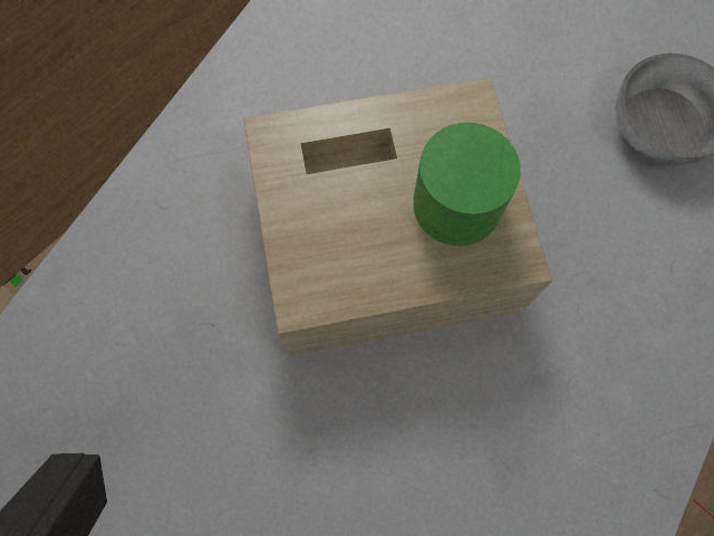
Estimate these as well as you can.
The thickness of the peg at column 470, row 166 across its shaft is 5.1 cm.
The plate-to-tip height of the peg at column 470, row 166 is 4.6 cm.
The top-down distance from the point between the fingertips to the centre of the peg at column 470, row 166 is 15.1 cm.
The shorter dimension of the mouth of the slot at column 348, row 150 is 2.1 cm.
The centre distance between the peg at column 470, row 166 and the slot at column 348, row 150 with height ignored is 7.1 cm.
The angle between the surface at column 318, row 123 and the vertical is 90°.
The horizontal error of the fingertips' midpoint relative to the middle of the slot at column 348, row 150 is 17.9 cm.
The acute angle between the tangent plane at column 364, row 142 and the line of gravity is 1°.
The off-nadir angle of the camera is 18°.
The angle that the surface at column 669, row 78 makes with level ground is 59°.
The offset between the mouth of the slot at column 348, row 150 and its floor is 1.8 cm.
